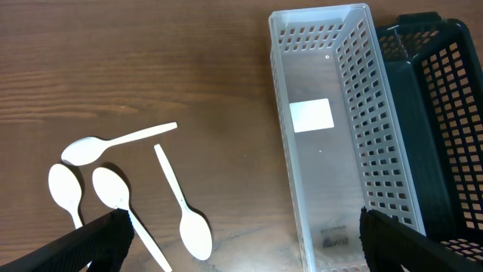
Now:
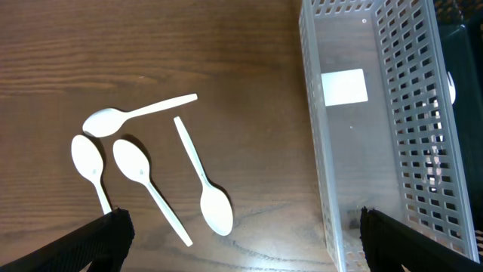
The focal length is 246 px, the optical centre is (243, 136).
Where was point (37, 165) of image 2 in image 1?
[9, 195]
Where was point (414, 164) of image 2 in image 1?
[376, 183]
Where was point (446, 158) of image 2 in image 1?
[400, 177]
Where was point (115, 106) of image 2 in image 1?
[96, 134]
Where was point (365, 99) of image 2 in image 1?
[331, 125]
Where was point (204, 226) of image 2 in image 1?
[183, 251]
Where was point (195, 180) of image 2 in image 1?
[174, 205]
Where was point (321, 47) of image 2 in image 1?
[291, 80]
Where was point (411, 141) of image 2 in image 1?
[372, 163]
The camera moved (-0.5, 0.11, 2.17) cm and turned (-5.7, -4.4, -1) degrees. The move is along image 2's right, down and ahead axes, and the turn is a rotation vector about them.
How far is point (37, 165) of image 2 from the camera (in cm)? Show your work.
In image 1: (9, 195)
Lens distortion: small
Corrected for the turn = (9, 195) rotated by (5.7, 4.4, 1) degrees = (45, 163)
Disparity in x = 45 - 37 = 8 px, too small to triangulate
Estimated depth ≈ 34.2 cm
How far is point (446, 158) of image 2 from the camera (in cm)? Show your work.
In image 1: (400, 177)
Lens distortion: small
Corrected for the turn = (400, 177) rotated by (5.7, 4.4, 1) degrees = (425, 157)
Disparity in x = 425 - 446 = -21 px
Pixels from centre = 425 - 243 = 182 px
Depth = (focal length × move right - pixels from centre × move ahead) / disparity = (246 × (-0.5) - 182 × 2.17) / (-21) = (-123 - 394.94) / (-21) = -517.94 / (-21) = 24.7 cm
